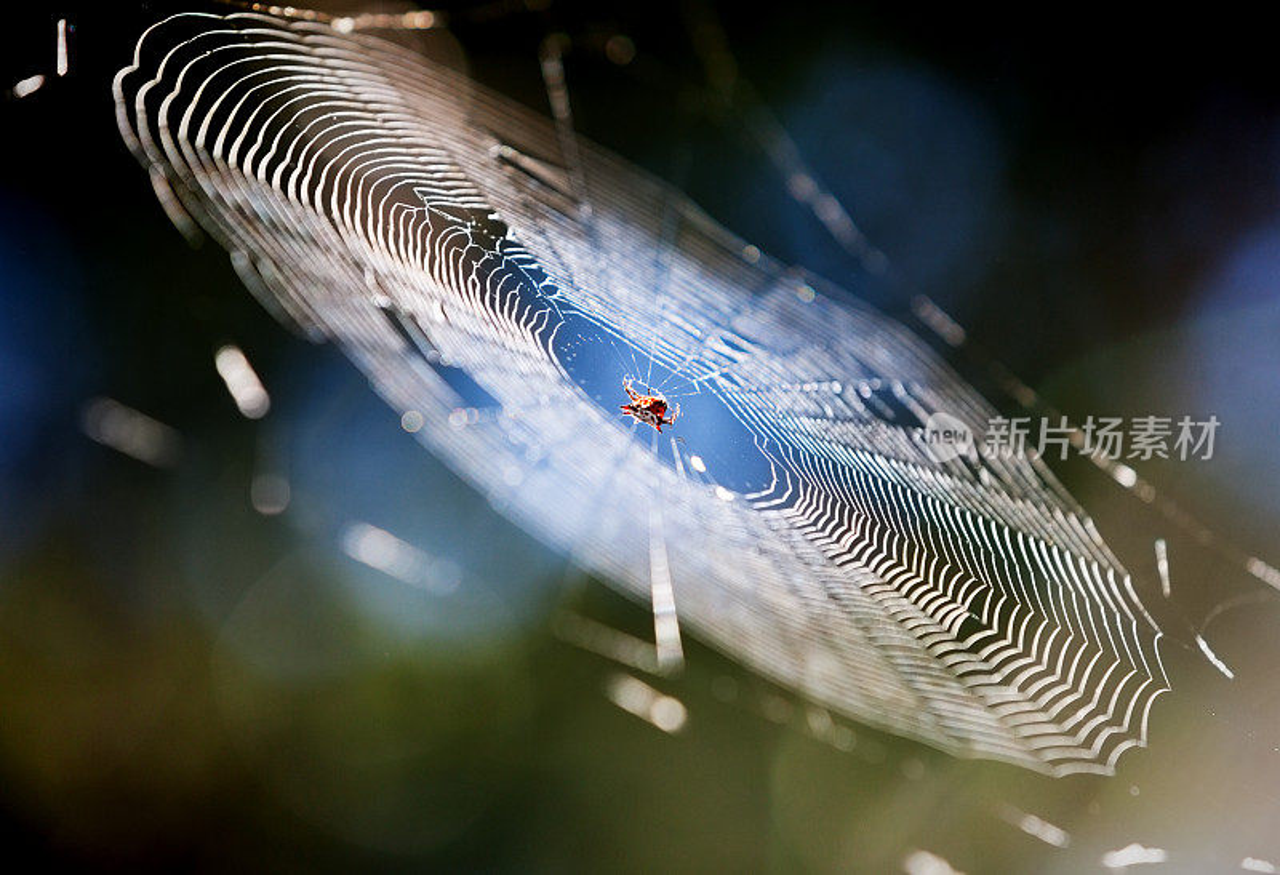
1. From end to end, how long is the spiral web thread?
Approximately 7.9 inches
